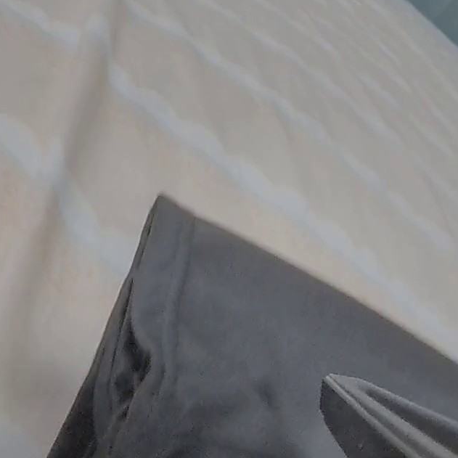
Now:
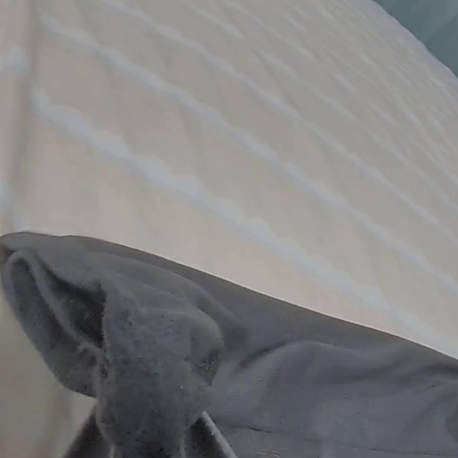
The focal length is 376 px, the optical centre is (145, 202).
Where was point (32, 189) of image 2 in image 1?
[95, 173]
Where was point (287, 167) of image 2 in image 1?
[392, 195]
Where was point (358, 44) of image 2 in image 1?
[448, 81]
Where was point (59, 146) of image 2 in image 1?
[138, 133]
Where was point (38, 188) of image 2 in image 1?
[109, 176]
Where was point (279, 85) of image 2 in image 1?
[378, 107]
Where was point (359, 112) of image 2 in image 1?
[456, 148]
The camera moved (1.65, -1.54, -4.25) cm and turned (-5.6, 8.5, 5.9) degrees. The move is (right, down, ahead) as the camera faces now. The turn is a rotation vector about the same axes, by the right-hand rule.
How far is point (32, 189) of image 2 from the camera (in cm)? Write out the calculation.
In image 1: (95, 173)
Lens distortion: small
Corrected for the turn = (95, 173) rotated by (5.6, -8.5, -5.9) degrees = (31, 143)
Shift in y = 143 - 189 = -46 px
Pixels from centre = 143 - 202 = -59 px
Depth = (focal length · move down - pixels from centre · move ahead) / shift = (376 · (-1.54) - (-59) · (-4.25)) / (-46) = (-579.04 - 250.75) / (-46) = -829.79 / (-46) = 18.0 cm
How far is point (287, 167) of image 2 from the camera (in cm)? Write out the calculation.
In image 1: (392, 195)
Lens distortion: too large to triangulate
Estimated depth ≈ 29.3 cm
